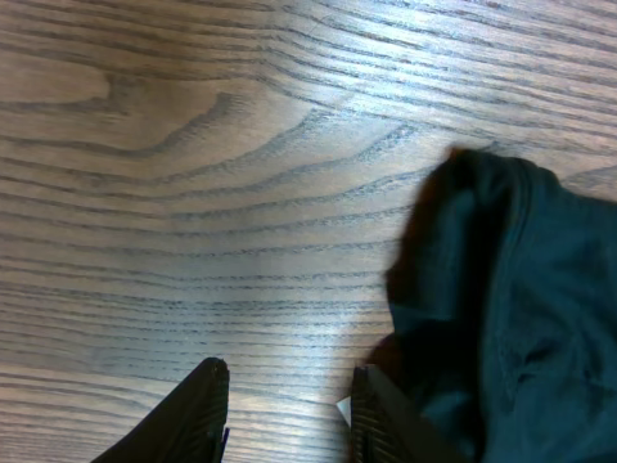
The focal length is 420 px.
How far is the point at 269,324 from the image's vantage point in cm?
16.9

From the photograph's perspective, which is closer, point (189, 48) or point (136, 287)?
point (189, 48)

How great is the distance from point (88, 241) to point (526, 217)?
0.509 feet

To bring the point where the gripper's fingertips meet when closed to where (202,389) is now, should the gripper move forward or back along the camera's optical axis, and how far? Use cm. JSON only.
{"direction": "back", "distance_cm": 2.0}

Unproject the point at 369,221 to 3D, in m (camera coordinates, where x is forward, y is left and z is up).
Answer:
(0.156, -0.022, 0.004)

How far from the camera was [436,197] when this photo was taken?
0.15 meters

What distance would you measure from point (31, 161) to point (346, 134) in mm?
108

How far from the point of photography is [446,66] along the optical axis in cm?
13.7

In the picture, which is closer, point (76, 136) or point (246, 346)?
point (76, 136)

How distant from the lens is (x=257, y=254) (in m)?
0.16

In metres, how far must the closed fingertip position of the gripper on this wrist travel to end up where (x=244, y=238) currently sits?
0.07

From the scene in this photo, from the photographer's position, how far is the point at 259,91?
0.445 ft

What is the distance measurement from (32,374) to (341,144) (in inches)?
6.22

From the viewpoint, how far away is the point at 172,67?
13.1 centimetres

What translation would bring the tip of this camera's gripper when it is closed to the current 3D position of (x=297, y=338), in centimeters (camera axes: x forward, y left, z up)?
(7.8, 0.0, -1.0)

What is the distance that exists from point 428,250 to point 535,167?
0.154 ft

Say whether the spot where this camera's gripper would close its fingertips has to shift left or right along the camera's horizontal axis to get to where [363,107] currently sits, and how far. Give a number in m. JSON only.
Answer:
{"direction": "right", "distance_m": 0.023}

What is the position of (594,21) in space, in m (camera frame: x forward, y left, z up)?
(0.136, -0.091, 0.067)

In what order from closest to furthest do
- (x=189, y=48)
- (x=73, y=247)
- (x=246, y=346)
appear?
(x=189, y=48), (x=73, y=247), (x=246, y=346)

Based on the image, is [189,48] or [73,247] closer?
[189,48]

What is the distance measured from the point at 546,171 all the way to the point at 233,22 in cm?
12.0

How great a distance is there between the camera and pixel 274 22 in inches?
5.05

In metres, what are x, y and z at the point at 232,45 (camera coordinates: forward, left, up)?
(0.130, 0.024, 0.058)

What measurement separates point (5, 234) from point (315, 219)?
113 mm

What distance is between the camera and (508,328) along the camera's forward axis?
16.2cm

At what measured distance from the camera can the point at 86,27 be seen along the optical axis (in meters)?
0.12

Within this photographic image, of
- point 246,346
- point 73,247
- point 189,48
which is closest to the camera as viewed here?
point 189,48
